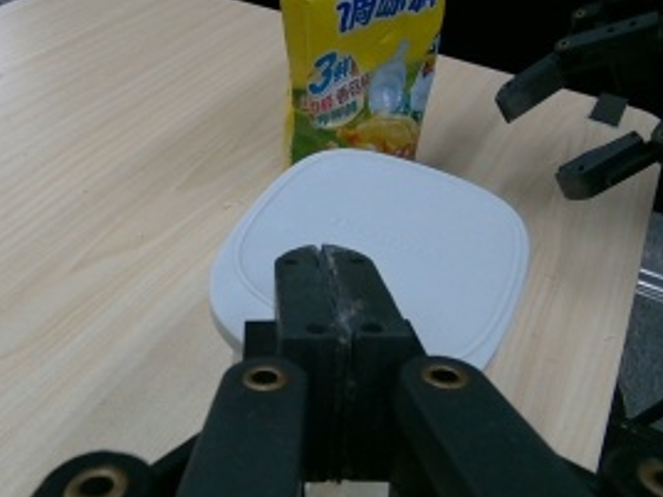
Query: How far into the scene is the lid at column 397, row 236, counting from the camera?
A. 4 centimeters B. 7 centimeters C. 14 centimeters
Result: C
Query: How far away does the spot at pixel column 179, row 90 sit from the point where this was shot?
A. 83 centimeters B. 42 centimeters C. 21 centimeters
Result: B
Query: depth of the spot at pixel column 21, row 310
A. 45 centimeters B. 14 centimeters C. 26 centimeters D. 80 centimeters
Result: C
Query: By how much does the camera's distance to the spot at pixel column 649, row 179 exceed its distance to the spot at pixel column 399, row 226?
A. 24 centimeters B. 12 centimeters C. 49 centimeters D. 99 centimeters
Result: A
